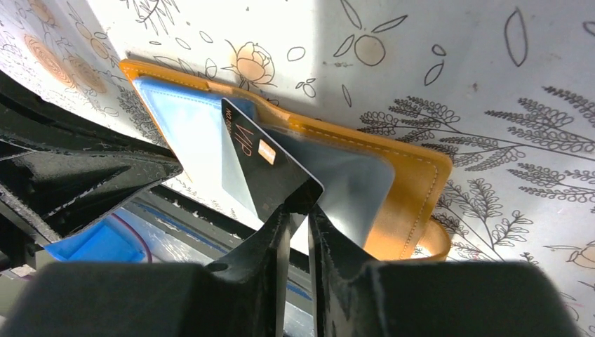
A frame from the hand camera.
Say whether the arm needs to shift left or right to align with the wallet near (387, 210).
right
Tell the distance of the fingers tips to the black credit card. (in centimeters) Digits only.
2.4
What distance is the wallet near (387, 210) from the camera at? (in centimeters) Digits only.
12.4
